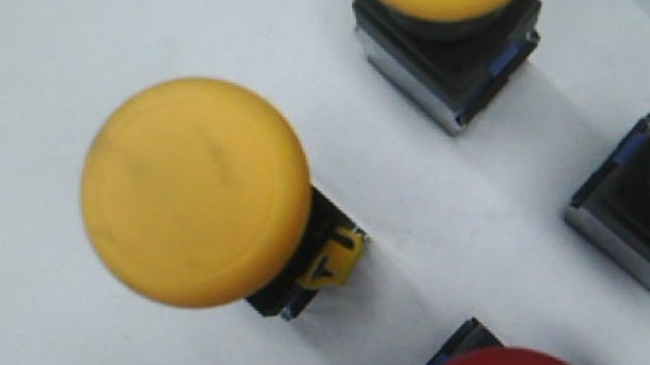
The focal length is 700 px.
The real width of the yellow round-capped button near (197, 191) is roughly 4 cm.
